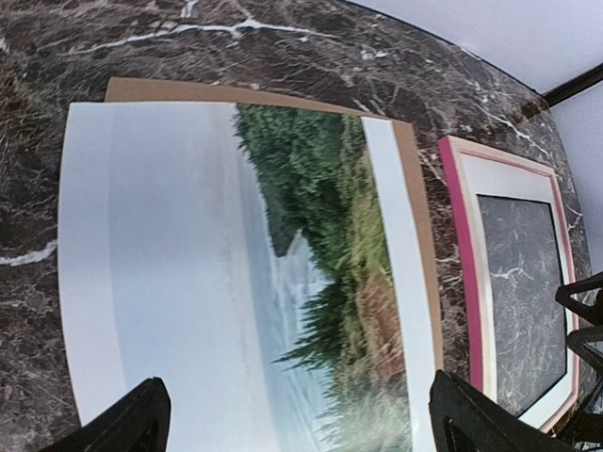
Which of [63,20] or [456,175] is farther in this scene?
[456,175]

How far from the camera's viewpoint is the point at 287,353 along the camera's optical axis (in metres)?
0.224

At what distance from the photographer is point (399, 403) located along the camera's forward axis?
0.814 ft

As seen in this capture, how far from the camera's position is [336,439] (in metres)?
0.220

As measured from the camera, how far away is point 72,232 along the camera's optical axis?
185 millimetres

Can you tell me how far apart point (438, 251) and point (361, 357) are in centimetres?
13.9

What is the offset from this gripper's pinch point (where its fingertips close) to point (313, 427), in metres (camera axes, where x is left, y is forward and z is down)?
(-0.013, 0.124, 0.100)

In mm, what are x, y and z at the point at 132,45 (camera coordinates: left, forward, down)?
(142, 231, -160)

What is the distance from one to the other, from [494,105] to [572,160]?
0.385m

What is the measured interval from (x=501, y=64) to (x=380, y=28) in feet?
1.180

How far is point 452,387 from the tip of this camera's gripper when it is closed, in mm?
47

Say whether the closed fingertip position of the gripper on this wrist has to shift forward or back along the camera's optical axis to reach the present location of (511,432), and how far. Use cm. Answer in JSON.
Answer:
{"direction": "back", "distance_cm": 4.1}

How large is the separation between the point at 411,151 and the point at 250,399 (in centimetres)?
27.8

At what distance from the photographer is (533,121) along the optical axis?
0.509 metres

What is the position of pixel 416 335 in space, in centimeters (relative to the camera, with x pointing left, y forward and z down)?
(-11.3, 26.9, 9.9)

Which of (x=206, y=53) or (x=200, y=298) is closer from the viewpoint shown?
(x=200, y=298)

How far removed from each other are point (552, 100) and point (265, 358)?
91.3 centimetres

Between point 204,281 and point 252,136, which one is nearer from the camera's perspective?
point 204,281

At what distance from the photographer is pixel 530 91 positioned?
54.9 cm

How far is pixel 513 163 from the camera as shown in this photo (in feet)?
1.274

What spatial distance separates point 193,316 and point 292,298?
7.3 cm

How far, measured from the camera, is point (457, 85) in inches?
15.84

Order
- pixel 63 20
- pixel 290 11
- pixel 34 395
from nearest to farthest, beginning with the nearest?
pixel 34 395, pixel 63 20, pixel 290 11

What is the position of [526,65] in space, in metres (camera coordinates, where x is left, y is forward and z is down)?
(-0.503, 0.511, -0.349)

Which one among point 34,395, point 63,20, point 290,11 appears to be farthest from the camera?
point 290,11

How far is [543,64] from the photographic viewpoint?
0.500 metres

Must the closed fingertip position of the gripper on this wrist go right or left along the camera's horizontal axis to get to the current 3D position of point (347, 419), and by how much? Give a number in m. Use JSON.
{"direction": "right", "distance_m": 0.041}
